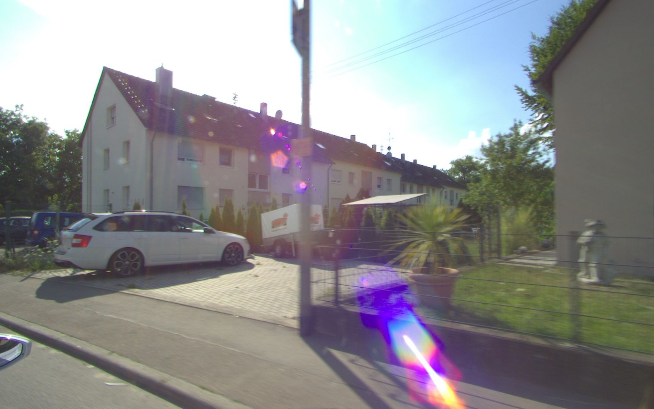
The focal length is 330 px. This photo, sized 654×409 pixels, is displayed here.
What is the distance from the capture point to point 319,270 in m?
9.10

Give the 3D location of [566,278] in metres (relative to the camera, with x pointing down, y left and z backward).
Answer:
(1.17, -4.28, -5.99)

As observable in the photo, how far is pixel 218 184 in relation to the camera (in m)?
22.0

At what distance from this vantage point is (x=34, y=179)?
30712 millimetres

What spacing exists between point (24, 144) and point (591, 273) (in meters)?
42.0

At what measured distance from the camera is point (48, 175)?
109 ft

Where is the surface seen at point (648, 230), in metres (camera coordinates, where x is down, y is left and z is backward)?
(0.34, -5.87, -6.13)

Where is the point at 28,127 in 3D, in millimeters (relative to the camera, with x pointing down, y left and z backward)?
(-7742, 29000, -32396)

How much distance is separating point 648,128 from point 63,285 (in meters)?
11.7

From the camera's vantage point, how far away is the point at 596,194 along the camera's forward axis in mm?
6668

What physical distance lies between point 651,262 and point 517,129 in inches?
313

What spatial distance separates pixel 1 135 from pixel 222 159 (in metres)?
24.8

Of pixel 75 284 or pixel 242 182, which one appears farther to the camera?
pixel 242 182

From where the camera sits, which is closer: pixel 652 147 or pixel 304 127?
pixel 304 127

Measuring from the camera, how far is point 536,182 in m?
11.6

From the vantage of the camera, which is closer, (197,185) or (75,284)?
(75,284)

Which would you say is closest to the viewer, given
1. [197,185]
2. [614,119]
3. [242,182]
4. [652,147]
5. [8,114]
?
[652,147]

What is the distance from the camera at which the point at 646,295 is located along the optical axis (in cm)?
479

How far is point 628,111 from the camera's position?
632 cm

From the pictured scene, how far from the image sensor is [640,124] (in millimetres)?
6189

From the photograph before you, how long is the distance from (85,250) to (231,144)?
621 inches

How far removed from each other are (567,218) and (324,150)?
26.9 metres

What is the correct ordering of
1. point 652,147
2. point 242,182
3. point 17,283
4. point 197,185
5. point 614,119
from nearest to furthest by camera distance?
point 652,147 → point 614,119 → point 17,283 → point 197,185 → point 242,182
